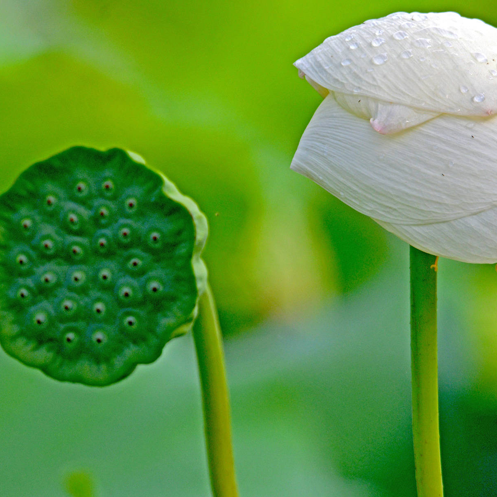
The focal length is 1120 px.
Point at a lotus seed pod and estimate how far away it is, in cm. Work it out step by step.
Position in the image: (93, 265)
Endpoints: (51, 376), (135, 154)
Size in the image = √((135 - 51)² + (376 - 154)²) = 237 px
Real size ≈ 10.2 cm
Depth = focal length · real size / size in the image = 1120 · 10.2 / 237 = 48.2 cm
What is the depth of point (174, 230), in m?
0.475
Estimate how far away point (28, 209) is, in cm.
48.7
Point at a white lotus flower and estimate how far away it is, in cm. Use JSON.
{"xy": [448, 135], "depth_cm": 43.8}
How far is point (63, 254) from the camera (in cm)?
48.6
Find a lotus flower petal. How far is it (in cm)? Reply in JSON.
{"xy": [432, 161], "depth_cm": 43.5}
